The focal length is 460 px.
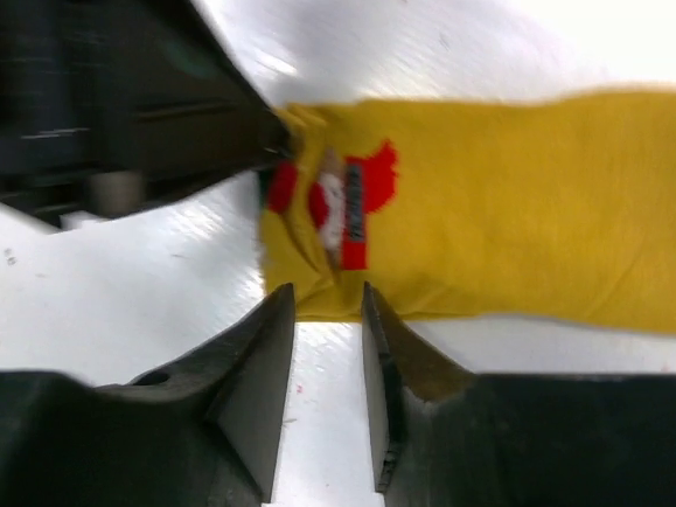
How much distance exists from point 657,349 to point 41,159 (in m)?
0.190

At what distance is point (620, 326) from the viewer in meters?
0.158

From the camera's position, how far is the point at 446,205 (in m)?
0.174

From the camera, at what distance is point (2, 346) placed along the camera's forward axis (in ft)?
0.766

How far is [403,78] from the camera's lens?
180 millimetres

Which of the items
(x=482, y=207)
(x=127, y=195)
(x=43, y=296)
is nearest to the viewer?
(x=127, y=195)

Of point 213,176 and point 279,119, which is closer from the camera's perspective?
point 213,176

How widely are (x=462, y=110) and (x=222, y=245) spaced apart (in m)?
0.114

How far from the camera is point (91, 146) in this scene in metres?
0.098

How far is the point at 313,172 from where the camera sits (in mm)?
179

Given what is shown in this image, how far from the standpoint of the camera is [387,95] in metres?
0.182

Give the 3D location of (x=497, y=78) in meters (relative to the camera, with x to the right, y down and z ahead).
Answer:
(0.061, -0.066, 0.170)

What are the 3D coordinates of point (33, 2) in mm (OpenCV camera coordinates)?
(-55, -45, 82)

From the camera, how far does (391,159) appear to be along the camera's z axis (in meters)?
0.178

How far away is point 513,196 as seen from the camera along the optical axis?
16.7 cm

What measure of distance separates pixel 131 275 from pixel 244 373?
0.155 meters

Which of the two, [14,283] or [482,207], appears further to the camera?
[14,283]

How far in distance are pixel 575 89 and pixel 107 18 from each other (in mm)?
152

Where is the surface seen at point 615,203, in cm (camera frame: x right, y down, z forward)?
(9.7, -1.7, 15.7)

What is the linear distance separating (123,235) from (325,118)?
0.112 meters

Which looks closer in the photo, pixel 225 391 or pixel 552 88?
pixel 225 391

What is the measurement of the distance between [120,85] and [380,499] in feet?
0.329

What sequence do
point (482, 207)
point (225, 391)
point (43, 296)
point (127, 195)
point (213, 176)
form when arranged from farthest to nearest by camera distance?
point (43, 296) → point (482, 207) → point (213, 176) → point (127, 195) → point (225, 391)
